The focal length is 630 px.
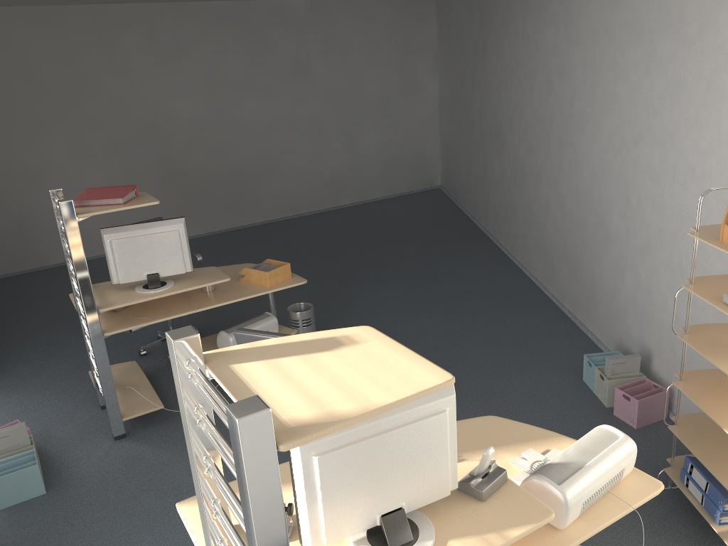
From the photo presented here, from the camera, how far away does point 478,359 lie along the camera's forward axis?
474 cm

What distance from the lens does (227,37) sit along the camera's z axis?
826 centimetres

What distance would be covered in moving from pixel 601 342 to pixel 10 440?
13.3 ft

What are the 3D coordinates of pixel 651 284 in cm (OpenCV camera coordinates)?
(181, 7, 398)

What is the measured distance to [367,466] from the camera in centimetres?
174

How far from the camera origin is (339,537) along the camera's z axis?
176 centimetres

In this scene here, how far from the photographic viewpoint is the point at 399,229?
835cm

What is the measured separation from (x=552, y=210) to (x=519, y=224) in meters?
0.98

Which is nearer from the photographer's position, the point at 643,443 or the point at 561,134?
the point at 643,443

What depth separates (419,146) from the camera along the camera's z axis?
1029cm

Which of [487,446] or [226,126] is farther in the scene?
[226,126]

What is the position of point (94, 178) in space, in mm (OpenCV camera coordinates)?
(-3353, -1171, 7835)

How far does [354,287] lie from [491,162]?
7.84 ft

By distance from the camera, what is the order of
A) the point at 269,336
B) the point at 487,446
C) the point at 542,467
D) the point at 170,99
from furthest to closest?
the point at 170,99
the point at 269,336
the point at 487,446
the point at 542,467

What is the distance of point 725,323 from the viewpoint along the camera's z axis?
3.04 m

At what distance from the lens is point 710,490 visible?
2864 millimetres

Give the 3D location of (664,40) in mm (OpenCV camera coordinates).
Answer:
(1704, -1317, 3578)

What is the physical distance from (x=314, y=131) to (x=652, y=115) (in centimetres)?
608

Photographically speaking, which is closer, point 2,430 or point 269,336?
point 269,336

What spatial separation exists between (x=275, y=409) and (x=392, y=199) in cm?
877

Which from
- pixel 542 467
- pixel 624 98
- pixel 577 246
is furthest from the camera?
pixel 577 246

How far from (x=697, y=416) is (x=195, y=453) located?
2.60 metres

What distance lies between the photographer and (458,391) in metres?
4.32
